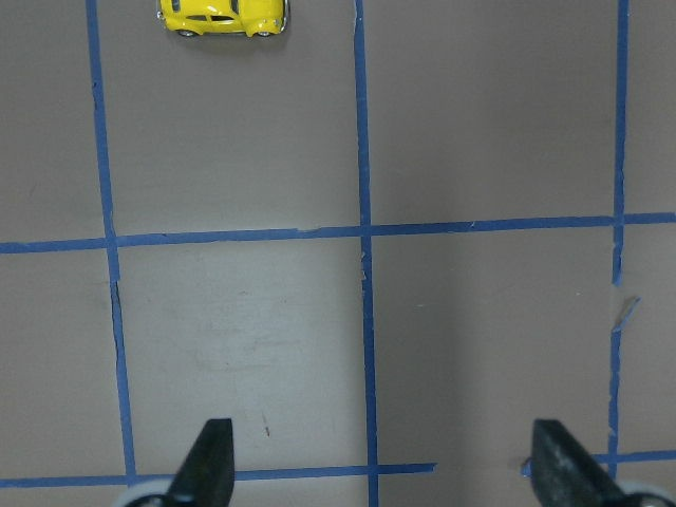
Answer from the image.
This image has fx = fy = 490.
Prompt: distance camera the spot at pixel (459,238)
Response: approximately 46.8 cm

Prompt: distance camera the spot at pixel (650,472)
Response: approximately 49.5 cm

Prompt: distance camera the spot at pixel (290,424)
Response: approximately 48.6 cm

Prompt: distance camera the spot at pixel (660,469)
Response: approximately 49.5 cm

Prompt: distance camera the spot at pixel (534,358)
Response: approximately 48.1 cm

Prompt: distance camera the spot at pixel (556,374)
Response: approximately 48.3 cm

